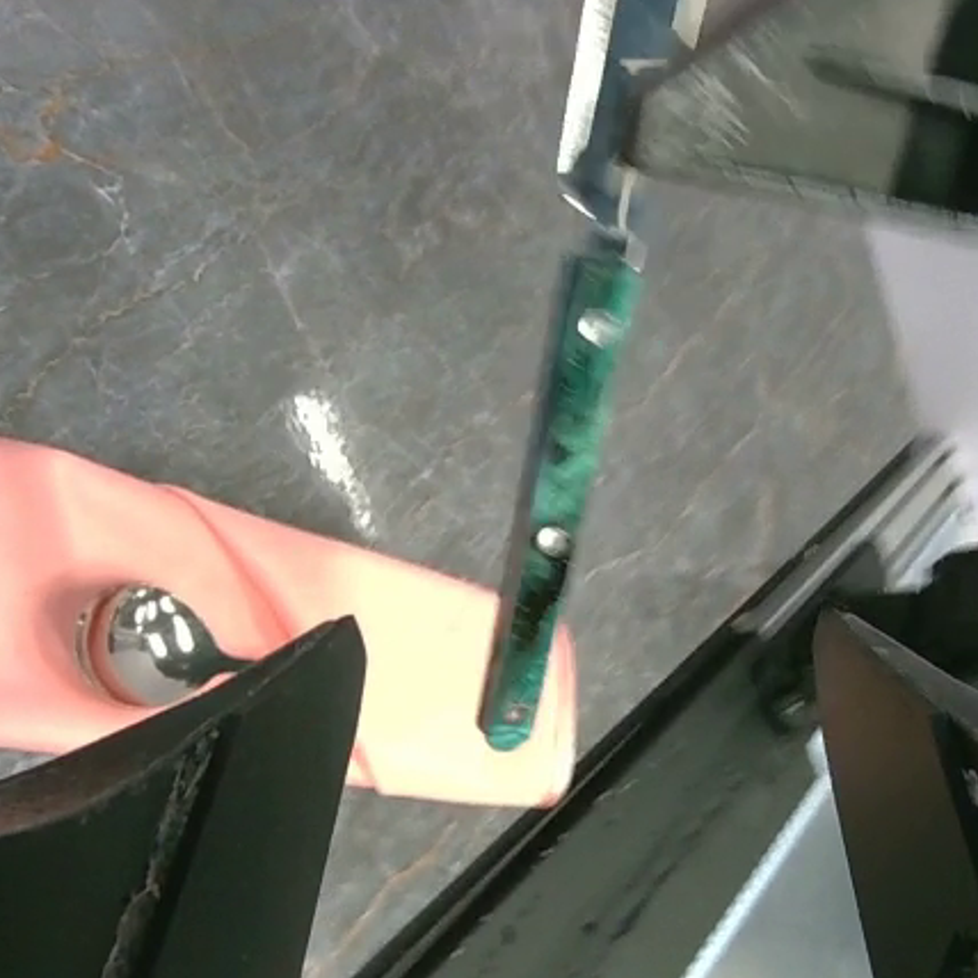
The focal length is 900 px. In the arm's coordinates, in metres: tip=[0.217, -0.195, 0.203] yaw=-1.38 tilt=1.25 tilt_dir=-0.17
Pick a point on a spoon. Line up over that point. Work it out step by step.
Spoon: at (145, 650)
Where the gripper would land: (167, 672)
Gap right in the image ≈ -0.008 m
Gap up in the image ≈ 0.006 m
Image right, in the arm's axes = (cos(yaw), sin(yaw)) = (cos(-1.38), sin(-1.38)) = (0.190, -0.982)
Image up, in the arm's axes = (-sin(yaw), cos(yaw)) = (0.982, 0.190)
Move = gap right · image right + gap up · image up = -0.008 · (0.190, -0.982) + 0.006 · (0.982, 0.190) = (0.004, 0.009) m
Goal = tip + move = (0.217, -0.195) + (0.004, 0.009) = (0.221, -0.186) m
Length of the move = √(0.004² + 0.009²) = 0.010 m
Already lined up (within 0.02 m)? 0.010 < 0.02, so yes
